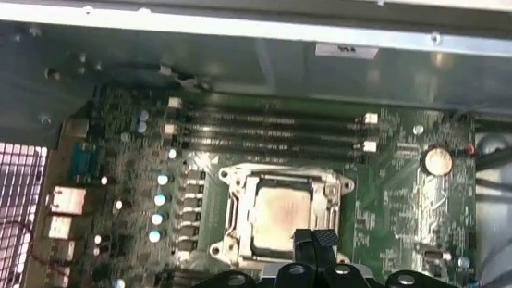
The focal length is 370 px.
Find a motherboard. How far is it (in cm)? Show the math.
Position in the image: (190, 186)
Opposite edges: (52, 203), (474, 215)
Apparent size = sqrt((474 - 52)^2 + (215 - 203)^2) = 422 px
Real size: about 30.6 cm
Distance = focal length * real size / apparent size = 370 * 30.6 / 422 = 26.8 cm
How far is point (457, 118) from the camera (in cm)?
28.6
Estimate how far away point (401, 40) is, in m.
0.143
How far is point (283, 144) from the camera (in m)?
0.285
